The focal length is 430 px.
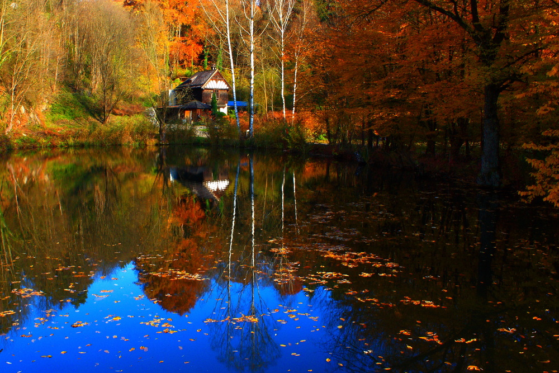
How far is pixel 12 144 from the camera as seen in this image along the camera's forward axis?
3052 centimetres

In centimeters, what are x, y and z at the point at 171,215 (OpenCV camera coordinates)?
(-290, 77, 1163)

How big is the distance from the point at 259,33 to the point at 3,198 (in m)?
37.1

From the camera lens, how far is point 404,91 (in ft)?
66.4

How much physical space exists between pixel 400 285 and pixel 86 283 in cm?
487

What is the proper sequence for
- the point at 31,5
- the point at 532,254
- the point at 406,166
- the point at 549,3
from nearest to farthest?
the point at 532,254
the point at 549,3
the point at 406,166
the point at 31,5

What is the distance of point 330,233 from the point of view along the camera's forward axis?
9797 mm

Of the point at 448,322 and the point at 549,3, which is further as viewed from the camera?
the point at 549,3

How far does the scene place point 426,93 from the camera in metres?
19.5

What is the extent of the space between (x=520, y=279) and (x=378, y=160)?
59.2ft

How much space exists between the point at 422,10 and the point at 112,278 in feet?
55.8

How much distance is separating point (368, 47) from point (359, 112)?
10.3 ft

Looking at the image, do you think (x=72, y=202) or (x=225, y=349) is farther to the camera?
(x=72, y=202)

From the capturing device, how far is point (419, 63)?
18.6m

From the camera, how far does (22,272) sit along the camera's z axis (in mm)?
7113

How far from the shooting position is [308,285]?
6.73 metres

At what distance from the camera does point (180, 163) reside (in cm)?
2548

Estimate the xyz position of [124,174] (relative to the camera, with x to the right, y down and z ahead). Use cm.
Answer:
(-716, -57, 2003)

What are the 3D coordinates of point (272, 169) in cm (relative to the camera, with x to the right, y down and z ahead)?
(-37, -91, 2273)

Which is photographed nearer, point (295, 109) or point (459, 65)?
point (459, 65)

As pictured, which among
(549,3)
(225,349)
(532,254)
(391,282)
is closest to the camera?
(225,349)

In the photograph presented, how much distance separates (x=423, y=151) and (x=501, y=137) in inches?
418

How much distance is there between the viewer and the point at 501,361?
4672mm
